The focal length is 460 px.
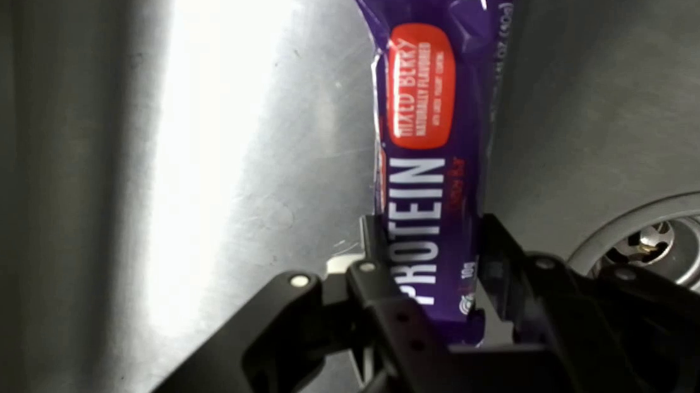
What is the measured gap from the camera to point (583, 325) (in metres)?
0.091

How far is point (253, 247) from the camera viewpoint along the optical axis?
212mm

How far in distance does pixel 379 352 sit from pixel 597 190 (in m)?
0.137

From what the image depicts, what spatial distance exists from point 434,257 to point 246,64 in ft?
0.322

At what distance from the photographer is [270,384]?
0.332 feet

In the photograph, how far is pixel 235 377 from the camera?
86 millimetres

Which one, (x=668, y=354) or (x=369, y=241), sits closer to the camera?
(x=668, y=354)

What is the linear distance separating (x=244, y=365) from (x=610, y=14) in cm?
15.7

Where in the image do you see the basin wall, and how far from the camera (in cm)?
(63,192), 18.5 cm

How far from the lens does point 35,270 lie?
19.5 cm

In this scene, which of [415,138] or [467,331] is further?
[467,331]

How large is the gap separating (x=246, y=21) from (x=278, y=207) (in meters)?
0.077

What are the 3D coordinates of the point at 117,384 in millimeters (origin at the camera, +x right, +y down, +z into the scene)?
(-127, 103, 251)

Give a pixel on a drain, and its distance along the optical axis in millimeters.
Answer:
(682,243), 231 millimeters

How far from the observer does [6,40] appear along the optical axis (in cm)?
14.4

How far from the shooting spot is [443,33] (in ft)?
0.420

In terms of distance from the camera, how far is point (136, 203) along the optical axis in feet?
0.658

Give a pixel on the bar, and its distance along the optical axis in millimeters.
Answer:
[422,162], 143 millimeters

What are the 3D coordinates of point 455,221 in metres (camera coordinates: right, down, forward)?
(0.034, 0.008, 0.150)

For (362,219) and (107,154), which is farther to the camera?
(107,154)
